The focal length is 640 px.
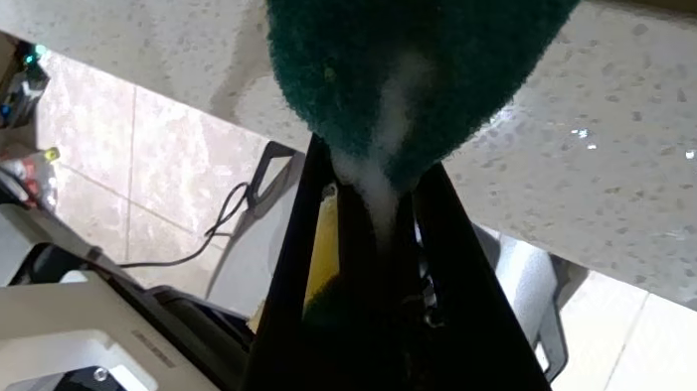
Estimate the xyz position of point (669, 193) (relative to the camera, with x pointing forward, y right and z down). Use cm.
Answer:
(24.2, 11.8, -0.1)

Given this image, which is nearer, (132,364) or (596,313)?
(132,364)

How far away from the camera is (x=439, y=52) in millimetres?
91

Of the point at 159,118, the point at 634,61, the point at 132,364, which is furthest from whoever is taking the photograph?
the point at 159,118

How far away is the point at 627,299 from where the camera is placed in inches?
45.12

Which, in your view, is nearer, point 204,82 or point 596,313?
point 204,82

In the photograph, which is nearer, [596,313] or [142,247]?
[596,313]

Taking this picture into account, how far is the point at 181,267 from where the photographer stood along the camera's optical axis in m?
1.654

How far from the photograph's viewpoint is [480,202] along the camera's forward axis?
0.915 feet

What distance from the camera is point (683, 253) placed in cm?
24.7

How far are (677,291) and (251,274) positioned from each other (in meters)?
1.022

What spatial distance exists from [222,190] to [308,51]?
1.478 m

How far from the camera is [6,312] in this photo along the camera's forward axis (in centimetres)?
36.9

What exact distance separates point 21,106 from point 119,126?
1.278 ft

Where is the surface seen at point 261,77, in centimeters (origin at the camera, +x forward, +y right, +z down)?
(31.3, -4.3, -5.8)

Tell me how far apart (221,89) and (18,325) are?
187mm

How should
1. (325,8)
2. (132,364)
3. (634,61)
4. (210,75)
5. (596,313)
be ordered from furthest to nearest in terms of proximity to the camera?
1. (596,313)
2. (132,364)
3. (210,75)
4. (634,61)
5. (325,8)

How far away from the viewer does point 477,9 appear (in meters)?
0.090

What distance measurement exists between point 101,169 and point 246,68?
1556mm

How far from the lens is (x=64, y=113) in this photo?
1.769m

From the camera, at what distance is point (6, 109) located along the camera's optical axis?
1.838m

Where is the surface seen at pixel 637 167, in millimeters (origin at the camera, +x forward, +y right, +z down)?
(244, 108, -11)
